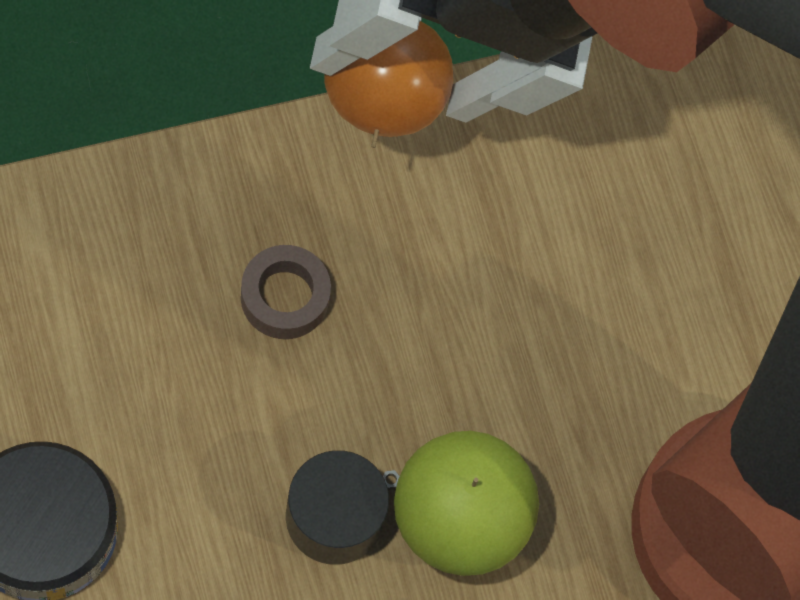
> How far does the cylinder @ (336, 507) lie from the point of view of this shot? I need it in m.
1.34 m.
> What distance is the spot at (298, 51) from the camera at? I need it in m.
2.14 m.
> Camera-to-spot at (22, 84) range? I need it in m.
2.11 m.
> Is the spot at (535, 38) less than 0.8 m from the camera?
No.
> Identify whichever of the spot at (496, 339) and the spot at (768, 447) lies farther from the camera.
The spot at (496, 339).
